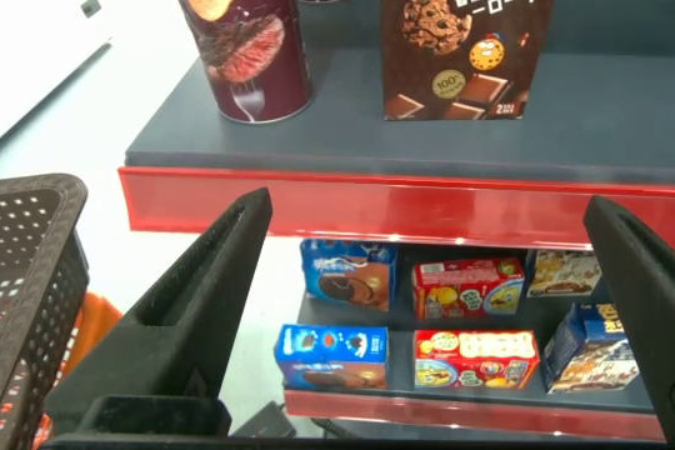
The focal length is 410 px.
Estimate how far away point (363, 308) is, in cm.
59.1
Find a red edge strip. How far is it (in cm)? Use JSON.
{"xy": [485, 416], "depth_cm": 51.3}
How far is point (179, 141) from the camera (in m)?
0.250
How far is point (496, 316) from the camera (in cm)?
56.4
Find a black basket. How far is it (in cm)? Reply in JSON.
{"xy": [35, 200], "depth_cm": 31.2}
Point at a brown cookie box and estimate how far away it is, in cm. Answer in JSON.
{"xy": [449, 83], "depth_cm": 23.4}
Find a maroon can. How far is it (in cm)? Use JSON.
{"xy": [246, 30], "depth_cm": 21.2}
